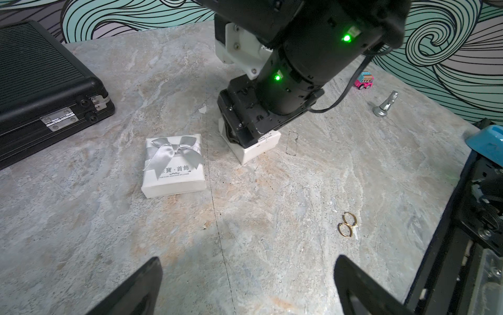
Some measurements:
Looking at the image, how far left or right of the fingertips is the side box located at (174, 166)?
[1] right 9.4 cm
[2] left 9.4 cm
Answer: [2]
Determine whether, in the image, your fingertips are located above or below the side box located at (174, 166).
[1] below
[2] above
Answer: [1]
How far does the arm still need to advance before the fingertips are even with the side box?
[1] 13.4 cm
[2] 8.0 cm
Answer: [1]
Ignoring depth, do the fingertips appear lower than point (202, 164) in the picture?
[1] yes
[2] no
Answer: [1]
